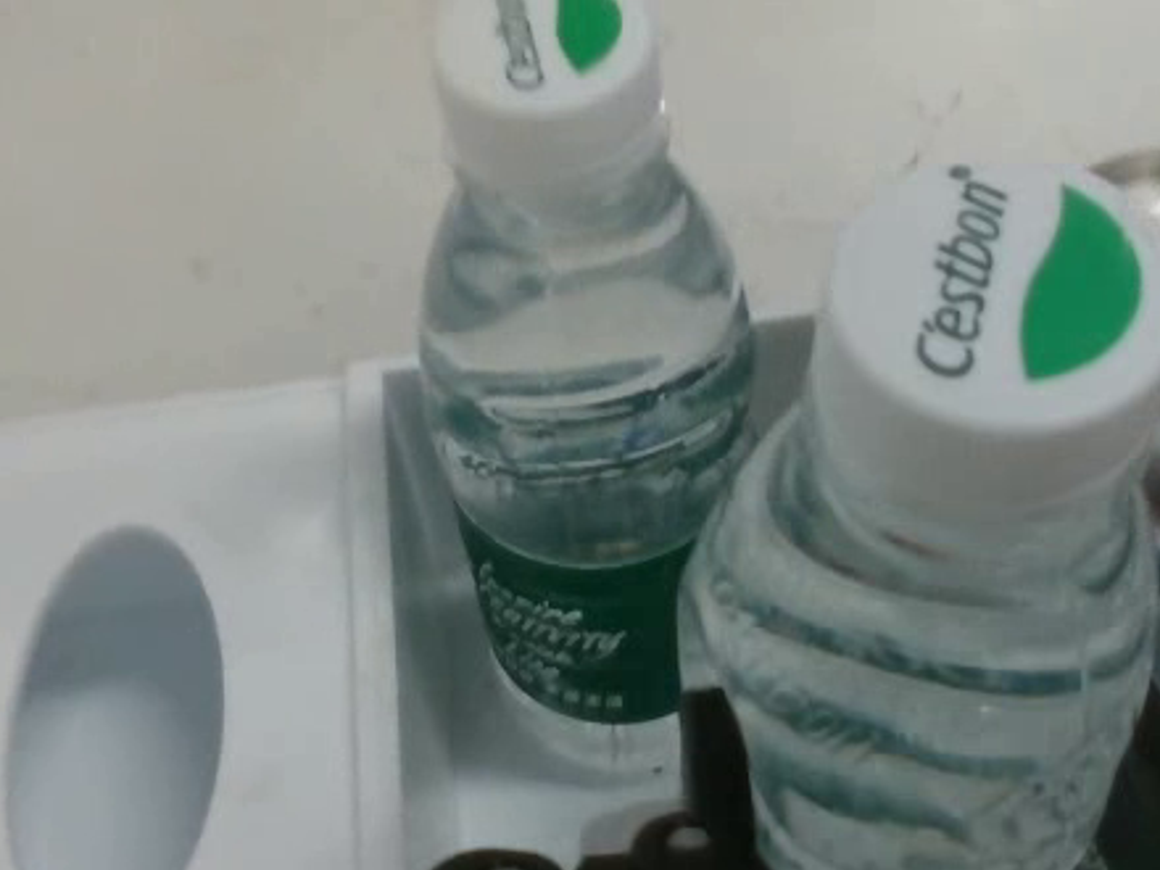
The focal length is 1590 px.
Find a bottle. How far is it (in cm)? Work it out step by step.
Position in the image: (586, 333)
Edges: (424, 363), (750, 379)
Size in pixels = sqrt((750 - 424)^2 + (379 - 363)^2) = 326 px
Actual size ≈ 5.5 cm
Depth = focal length * actual size / size in pixels = 1590 * 5.5 / 326 = 26.8 cm
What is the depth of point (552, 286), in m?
0.244
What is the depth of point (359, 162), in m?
0.490
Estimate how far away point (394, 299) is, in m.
0.460
